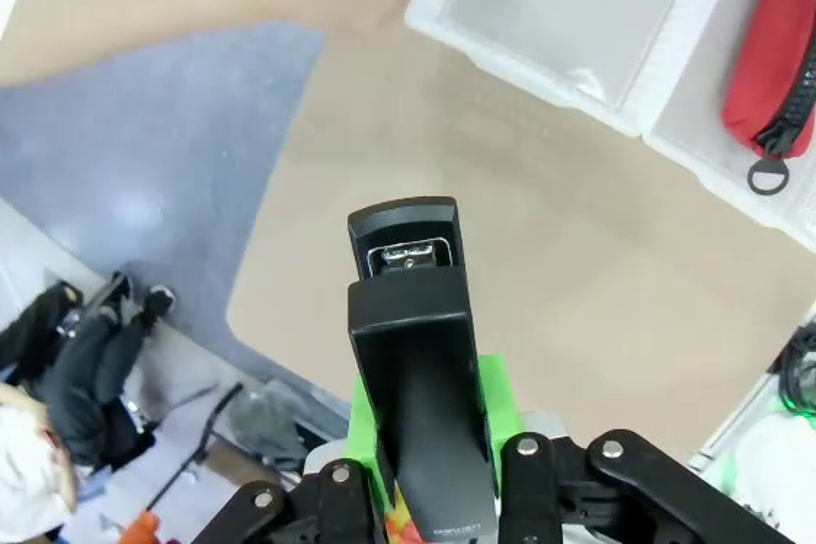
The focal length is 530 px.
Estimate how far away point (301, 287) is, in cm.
53.2
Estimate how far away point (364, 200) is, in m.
0.504
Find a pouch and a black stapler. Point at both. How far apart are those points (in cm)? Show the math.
Pouch: pixel (781, 42), depth ≈ 33.8 cm
Black stapler: pixel (408, 328), depth ≈ 10.9 cm
Gap in the image plane ≈ 36.4 cm
Depth gap = 33.8 − 10.9 = 22.9 cm
Straight-line distance = √(gap in the image plane² + depth gap²) = √(36.4² + 22.9²) = 43.0 cm
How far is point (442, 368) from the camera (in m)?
0.113
